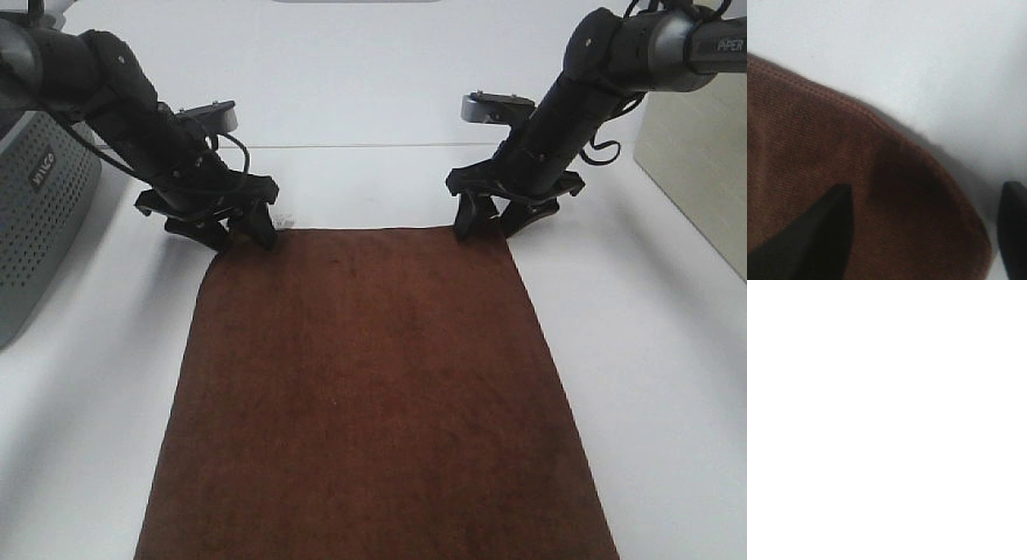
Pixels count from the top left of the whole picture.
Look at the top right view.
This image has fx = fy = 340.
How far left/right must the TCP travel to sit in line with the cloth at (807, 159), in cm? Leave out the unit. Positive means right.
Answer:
-5.0
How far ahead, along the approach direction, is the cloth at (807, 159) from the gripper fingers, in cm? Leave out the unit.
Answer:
3.3
